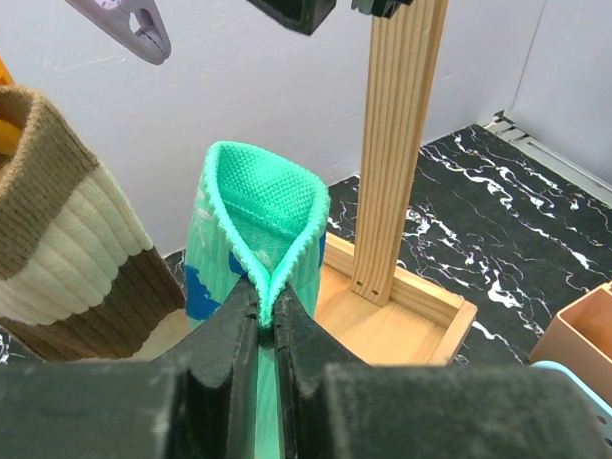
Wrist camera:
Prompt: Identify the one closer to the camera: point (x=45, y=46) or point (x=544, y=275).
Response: Point (x=45, y=46).

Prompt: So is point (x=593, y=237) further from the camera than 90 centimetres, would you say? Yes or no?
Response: No.

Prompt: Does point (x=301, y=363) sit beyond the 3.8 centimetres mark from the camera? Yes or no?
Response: Yes.

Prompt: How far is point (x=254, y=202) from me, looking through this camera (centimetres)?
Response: Roughly 16.0 centimetres.

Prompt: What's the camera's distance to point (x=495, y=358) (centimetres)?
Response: Roughly 49.0 centimetres.

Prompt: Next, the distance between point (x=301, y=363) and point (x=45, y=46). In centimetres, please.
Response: Roughly 45.1 centimetres.

